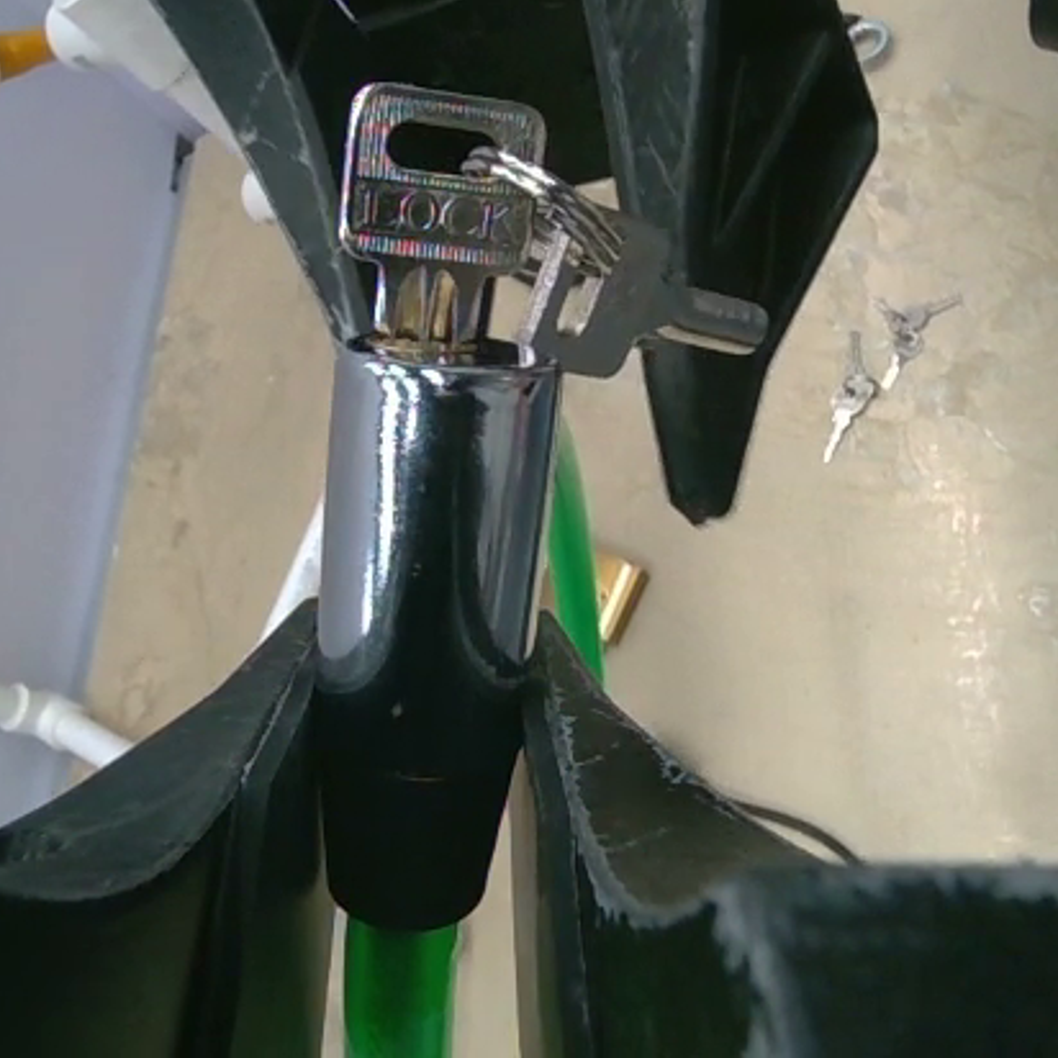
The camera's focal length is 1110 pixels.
Q1. Ignore everything else; how wide is the cylinder at (437, 427) in cm? No need to be exact.
A1. 2cm

Q2. Compute the norm of the vector from the key at (437, 224) to the cylinder at (437, 427). Measure in cm. No need to be exact.
A2. 2cm

Q3. what depth is the key at (437, 224) at
Measure in cm. No need to be exact.
A3. 10cm

Q4. Give the depth of the cylinder at (437, 427) relative to the camera. Measure in cm. No need to be exact.
A4. 10cm

